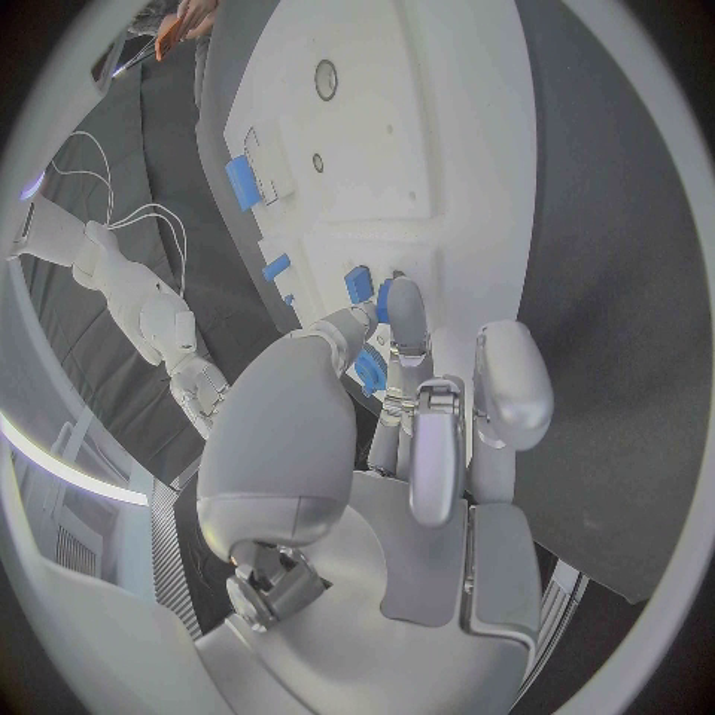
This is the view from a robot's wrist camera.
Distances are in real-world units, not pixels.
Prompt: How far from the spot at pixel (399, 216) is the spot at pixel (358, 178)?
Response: Roughly 36 millimetres in a straight line.

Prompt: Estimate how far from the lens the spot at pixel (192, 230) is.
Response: Around 755 millimetres.

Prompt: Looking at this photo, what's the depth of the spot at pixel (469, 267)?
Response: It's about 98 millimetres away.

